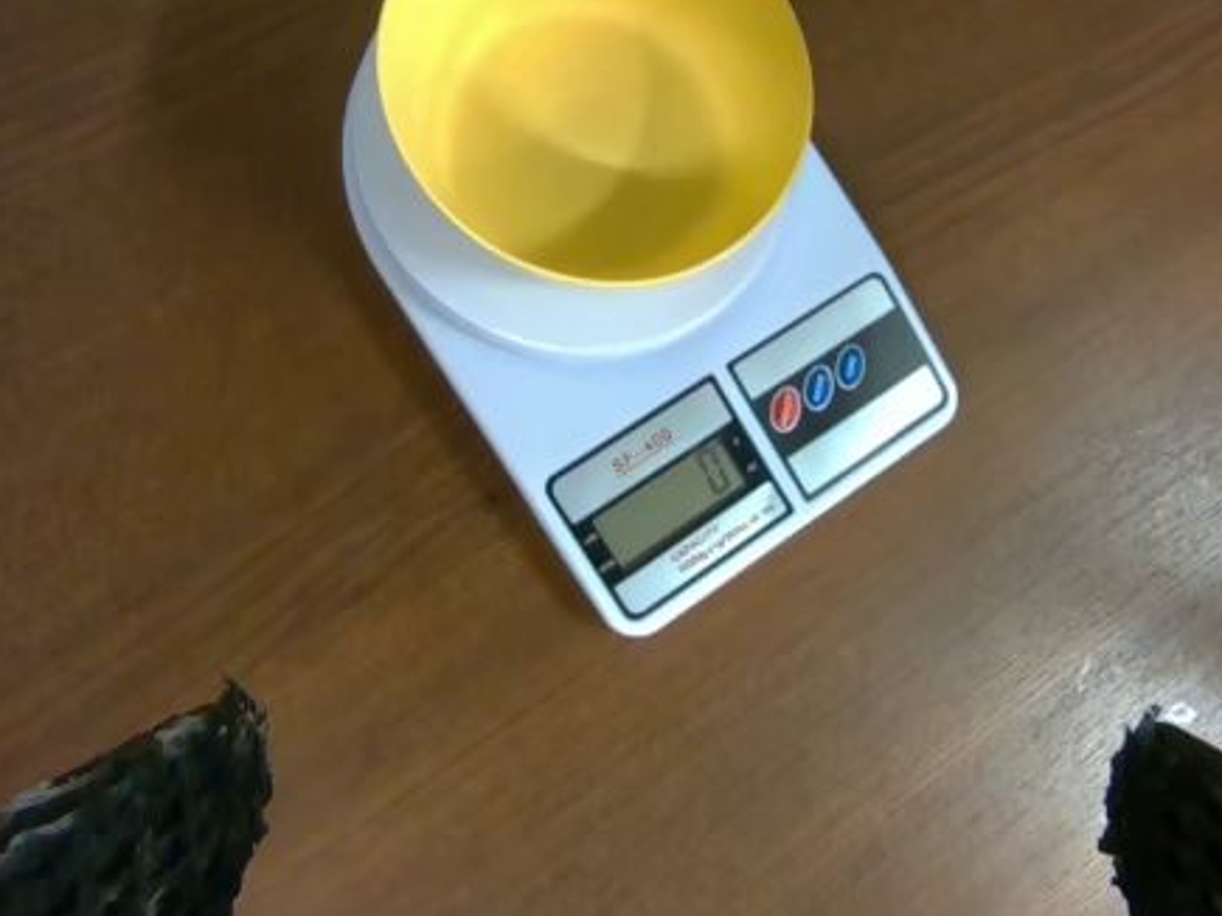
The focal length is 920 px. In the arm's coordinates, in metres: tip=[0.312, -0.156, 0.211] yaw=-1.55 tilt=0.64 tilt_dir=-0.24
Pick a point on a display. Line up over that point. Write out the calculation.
Display: at (706, 479)
Where the gripper would land: (576, 638)
Offset right in the picture: about 0.041 m
Offset up in the picture: about 0.054 m
Picture right, in the arm's axes = (cos(yaw), sin(yaw)) = (cos(-1.55), sin(-1.55)) = (0.021, -1.000)
Picture up, in the arm's axes = (-sin(yaw), cos(yaw)) = (1.000, 0.021)
Move = offset right * picture right + offset up * picture up = 0.041 * (0.021, -1.000) + 0.054 * (1.000, 0.021) = (0.055, -0.040) m
New position = tip + move = (0.312, -0.156) + (0.055, -0.040) = (0.367, -0.196) m
Distance to move = sqrt(0.055^2 + (-0.040)^2) = 0.068 m
Lined up before moving (within 0.02 m)? 0.068 >= 0.02, so no
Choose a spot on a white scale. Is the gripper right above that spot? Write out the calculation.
White scale: at (692, 408)
Where the gripper would land: (576, 638)
Offset right in the picture: about 0.035 m
Offset up in the picture: about 0.077 m
Picture right, in the arm's axes = (cos(yaw), sin(yaw)) = (cos(-1.55), sin(-1.55)) = (0.021, -1.000)
Picture up, in the arm's axes = (-sin(yaw), cos(yaw)) = (1.000, 0.021)
Move = offset right * picture right + offset up * picture up = 0.035 * (0.021, -1.000) + 0.077 * (1.000, 0.021) = (0.078, -0.033) m
New position = tip + move = (0.312, -0.156) + (0.078, -0.033) = (0.390, -0.189) m
Distance to move = sqrt(0.078^2 + (-0.033)^2) = 0.085 m
Lined up (within 0.02 m)? 0.085 >= 0.02, so no
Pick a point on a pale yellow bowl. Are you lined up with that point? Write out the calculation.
Pale yellow bowl: at (599, 88)
Where the gripper would land: (576, 638)
Offset right in the picture: about -0.001 m
Offset up in the picture: about 0.176 m
Picture right, in the arm's axes = (cos(yaw), sin(yaw)) = (cos(-1.55), sin(-1.55)) = (0.021, -1.000)
Picture up, in the arm's axes = (-sin(yaw), cos(yaw)) = (1.000, 0.021)
Move = offset right * picture right + offset up * picture up = -0.001 * (0.021, -1.000) + 0.176 * (1.000, 0.021) = (0.176, 0.005) m
New position = tip + move = (0.312, -0.156) + (0.176, 0.005) = (0.488, -0.151) m
Distance to move = sqrt(0.176^2 + 0.005^2) = 0.176 m
Lined up (within 0.02 m)? 0.176 >= 0.02, so no
